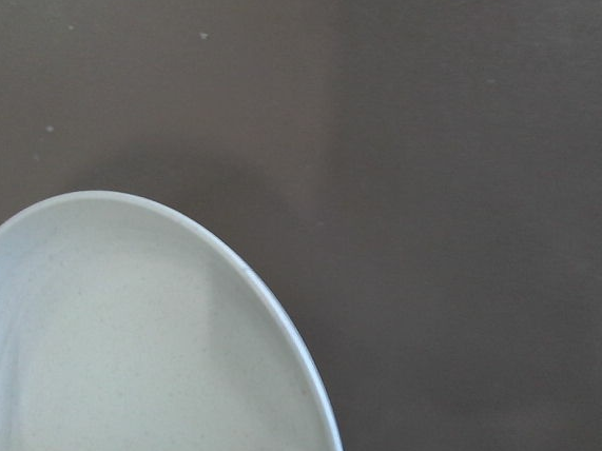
how far between the spot at x=94, y=278 and the spot at x=205, y=309
Report lengths in centimetres. Round it. 5 centimetres.
Please tell me the depth of the spot at x=193, y=259 as seen from the camera. Report lengths in centimetres. Round it. 20 centimetres.
Which one is less deep in the scene, the spot at x=20, y=120 or the spot at x=205, y=309? The spot at x=205, y=309.
Could you estimate how far the spot at x=94, y=278 is from the camera? Report lengths in centimetres. Round it. 21 centimetres.
